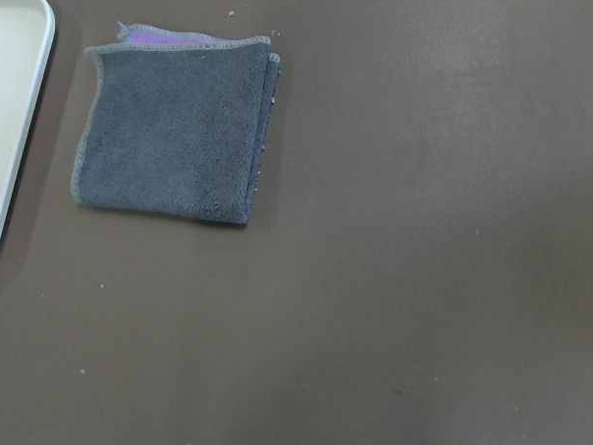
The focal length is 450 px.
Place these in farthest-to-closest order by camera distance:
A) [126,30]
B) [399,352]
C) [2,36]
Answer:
1. [2,36]
2. [126,30]
3. [399,352]

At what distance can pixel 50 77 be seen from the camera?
13.39 inches

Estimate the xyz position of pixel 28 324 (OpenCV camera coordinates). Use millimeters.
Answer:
(-182, 70, 309)

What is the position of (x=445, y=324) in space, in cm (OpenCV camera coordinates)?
(8.6, 5.9, 26.3)

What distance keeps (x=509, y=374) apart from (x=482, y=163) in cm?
12.2

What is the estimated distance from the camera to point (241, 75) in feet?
0.981

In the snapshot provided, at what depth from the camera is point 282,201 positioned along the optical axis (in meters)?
0.292

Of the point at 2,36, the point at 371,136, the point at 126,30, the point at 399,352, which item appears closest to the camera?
the point at 399,352

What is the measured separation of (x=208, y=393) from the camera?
281 mm

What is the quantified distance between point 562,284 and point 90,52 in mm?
342

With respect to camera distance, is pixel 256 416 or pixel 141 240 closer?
pixel 256 416

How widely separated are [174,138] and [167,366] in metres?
0.148

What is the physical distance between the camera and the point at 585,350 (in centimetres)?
24.9

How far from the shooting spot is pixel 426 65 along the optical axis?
0.291 m

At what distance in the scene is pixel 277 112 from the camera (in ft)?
0.995

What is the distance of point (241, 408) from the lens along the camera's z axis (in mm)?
276

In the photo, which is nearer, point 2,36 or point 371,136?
point 371,136

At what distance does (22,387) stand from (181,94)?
223 millimetres

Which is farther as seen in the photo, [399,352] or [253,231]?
[253,231]

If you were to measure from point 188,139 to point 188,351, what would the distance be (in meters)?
0.137

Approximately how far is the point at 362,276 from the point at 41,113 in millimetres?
263

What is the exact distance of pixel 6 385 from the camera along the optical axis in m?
0.304

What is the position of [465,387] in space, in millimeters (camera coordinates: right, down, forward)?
(95, 93, 256)
